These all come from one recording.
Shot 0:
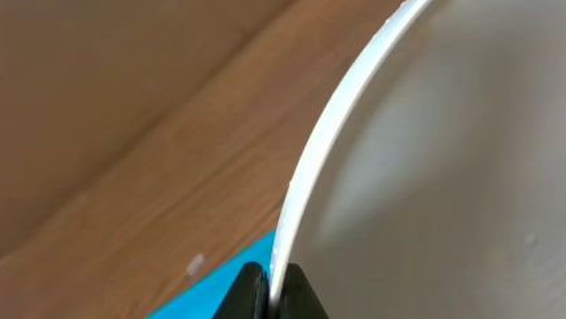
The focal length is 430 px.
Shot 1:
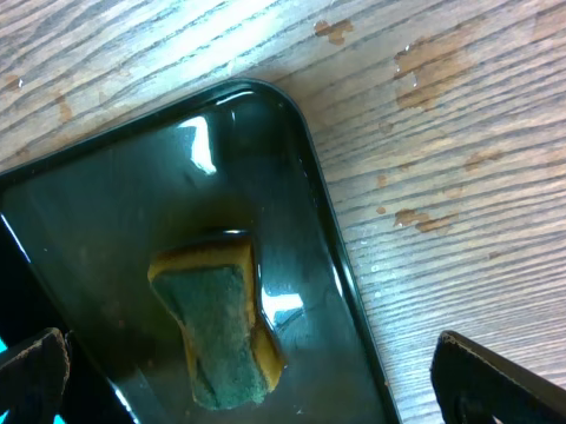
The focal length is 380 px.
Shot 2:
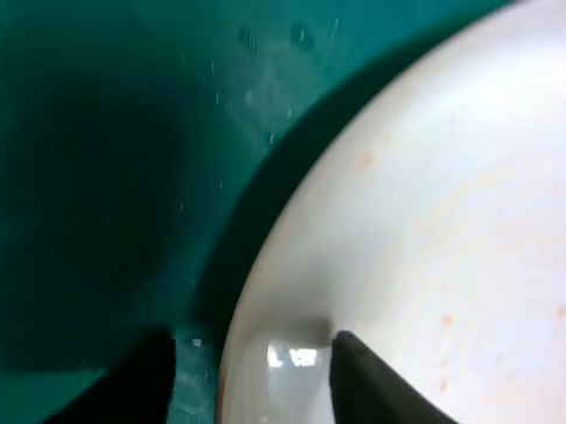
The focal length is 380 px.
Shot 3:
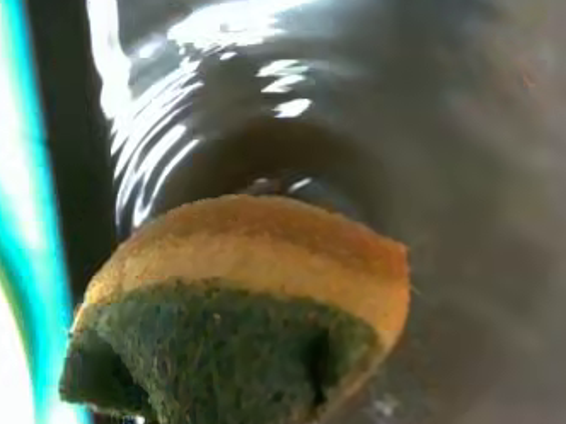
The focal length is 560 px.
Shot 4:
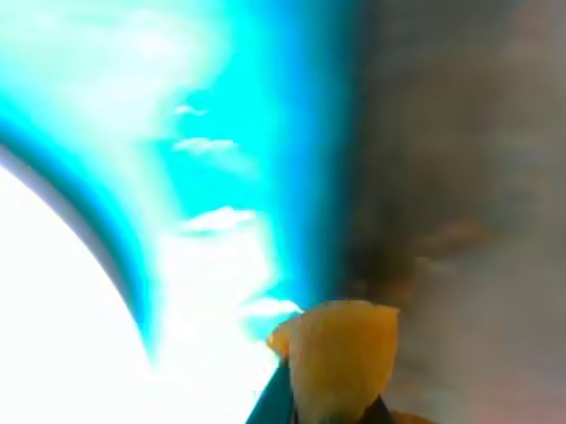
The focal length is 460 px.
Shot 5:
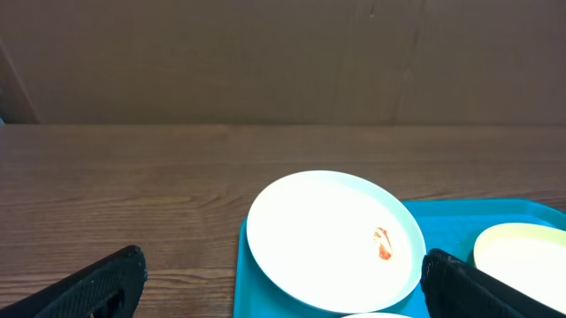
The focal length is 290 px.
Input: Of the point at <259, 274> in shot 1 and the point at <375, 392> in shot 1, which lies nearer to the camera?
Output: Checking the point at <259, 274> in shot 1 against the point at <375, 392> in shot 1, the one with less depth is the point at <259, 274> in shot 1.
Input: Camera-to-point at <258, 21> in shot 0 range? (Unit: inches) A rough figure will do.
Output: From where the picture was taken, the point at <258, 21> in shot 0 is about 23 in away.
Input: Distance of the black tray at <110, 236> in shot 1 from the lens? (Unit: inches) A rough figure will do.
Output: The camera is separated from the black tray at <110, 236> in shot 1 by 8 in.
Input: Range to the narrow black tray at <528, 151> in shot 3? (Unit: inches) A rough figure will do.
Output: Relative to the camera, the narrow black tray at <528, 151> in shot 3 sits at a depth of 6 in.
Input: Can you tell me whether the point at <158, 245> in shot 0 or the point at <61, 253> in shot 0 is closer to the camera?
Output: For the point at <158, 245> in shot 0 versus the point at <61, 253> in shot 0, closer to the camera is the point at <158, 245> in shot 0.
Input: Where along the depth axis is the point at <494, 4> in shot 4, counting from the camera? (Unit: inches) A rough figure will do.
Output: The camera sees the point at <494, 4> in shot 4 at a depth of 4 in.
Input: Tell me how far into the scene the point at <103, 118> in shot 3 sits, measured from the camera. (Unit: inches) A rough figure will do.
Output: Along the camera's viewing axis, the point at <103, 118> in shot 3 is 6 in out.
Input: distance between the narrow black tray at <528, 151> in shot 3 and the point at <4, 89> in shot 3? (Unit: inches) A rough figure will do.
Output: The direct distance between the narrow black tray at <528, 151> in shot 3 and the point at <4, 89> in shot 3 works out to 6 in.
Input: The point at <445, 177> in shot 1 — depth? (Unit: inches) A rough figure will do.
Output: The distance between the lens and the point at <445, 177> in shot 1 is 8 in.
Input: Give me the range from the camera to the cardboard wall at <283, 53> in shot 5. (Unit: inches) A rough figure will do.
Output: The camera is separated from the cardboard wall at <283, 53> in shot 5 by 22 in.
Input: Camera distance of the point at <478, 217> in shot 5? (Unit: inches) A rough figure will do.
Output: As far as I can tell, the point at <478, 217> in shot 5 is 15 in from the camera.
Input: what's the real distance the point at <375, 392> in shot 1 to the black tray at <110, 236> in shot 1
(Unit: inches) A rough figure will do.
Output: The distance of the point at <375, 392> in shot 1 from the black tray at <110, 236> in shot 1 is about 8 in.
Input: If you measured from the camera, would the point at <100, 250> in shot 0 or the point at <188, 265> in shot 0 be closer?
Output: Comparing the point at <100, 250> in shot 0 with the point at <188, 265> in shot 0, the nearer to the camera is the point at <188, 265> in shot 0.
